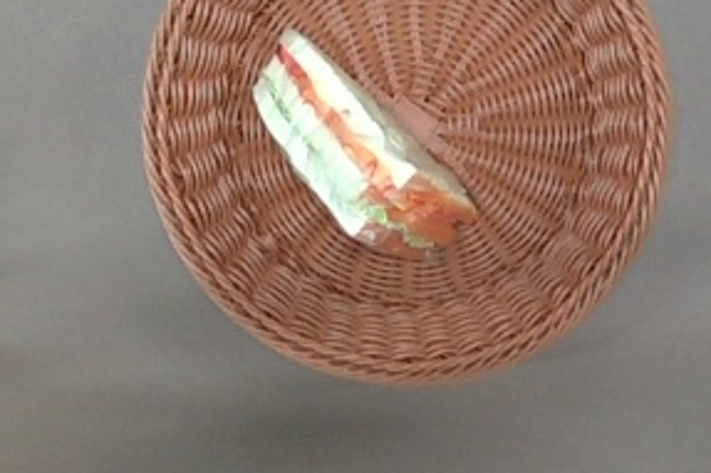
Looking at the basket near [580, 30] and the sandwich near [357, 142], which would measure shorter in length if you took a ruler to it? The sandwich.
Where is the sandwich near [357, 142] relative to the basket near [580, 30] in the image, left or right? Left.
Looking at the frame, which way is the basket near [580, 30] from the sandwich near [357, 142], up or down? Up.
